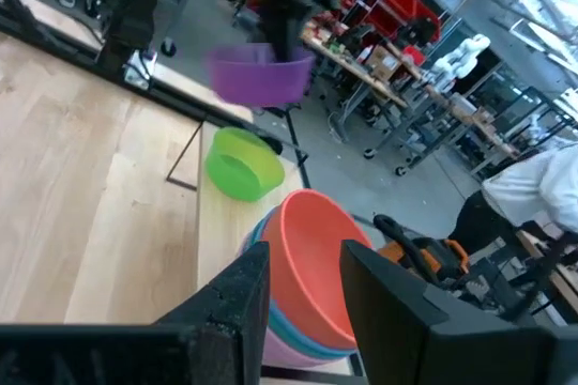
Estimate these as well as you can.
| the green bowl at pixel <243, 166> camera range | 50.2cm |
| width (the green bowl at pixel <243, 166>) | 10.7cm |
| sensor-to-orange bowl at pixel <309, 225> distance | 33.9cm |
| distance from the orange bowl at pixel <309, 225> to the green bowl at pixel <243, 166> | 19.4cm |
